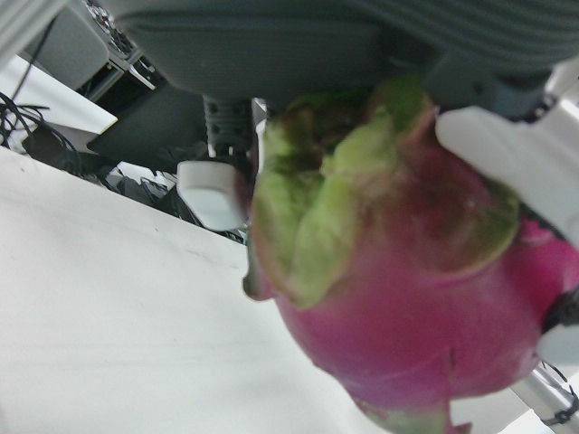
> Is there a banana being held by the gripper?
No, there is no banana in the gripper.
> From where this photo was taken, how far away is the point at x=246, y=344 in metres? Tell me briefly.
Roughly 0.833 m from the viewpoint.
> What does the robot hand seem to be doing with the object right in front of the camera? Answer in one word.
Grasping
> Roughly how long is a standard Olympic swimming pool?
About 50 metres
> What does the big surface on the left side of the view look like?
It is a plain, smooth white surface, like a tabletop.
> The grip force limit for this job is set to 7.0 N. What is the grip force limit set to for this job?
7.0 N
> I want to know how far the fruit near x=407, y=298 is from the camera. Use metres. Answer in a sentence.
I'd estimate 0.097 m.
